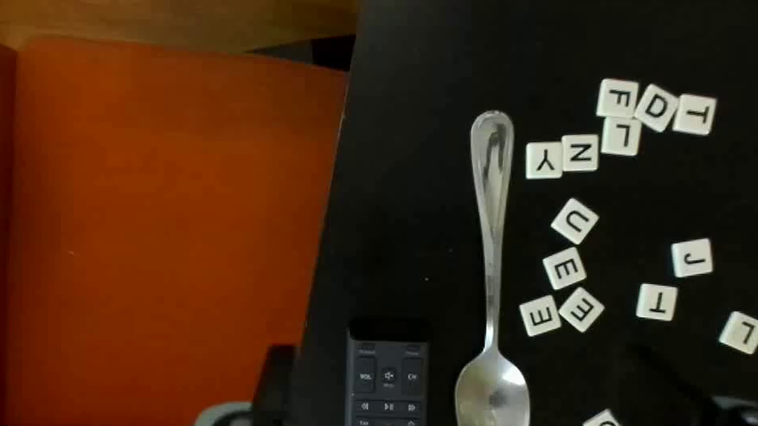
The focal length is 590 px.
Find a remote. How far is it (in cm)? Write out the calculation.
Position in the image: (387, 343)
Edge pixels: (347, 408), (426, 410)
Size in pixels = √((426 − 347)² + (410 − 408)²) = 79 px
Physical size ≈ 4.2 cm
Distance = focal length × physical size ÷ size in pixels = 590 × 4.2 ÷ 79 = 31.4 cm
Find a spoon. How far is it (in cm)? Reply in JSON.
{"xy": [491, 391], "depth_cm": 32.1}
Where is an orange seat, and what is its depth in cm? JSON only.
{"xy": [81, 181], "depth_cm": 76.2}
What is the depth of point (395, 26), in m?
0.316
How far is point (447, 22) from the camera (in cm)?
31.4
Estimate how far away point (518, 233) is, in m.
0.325
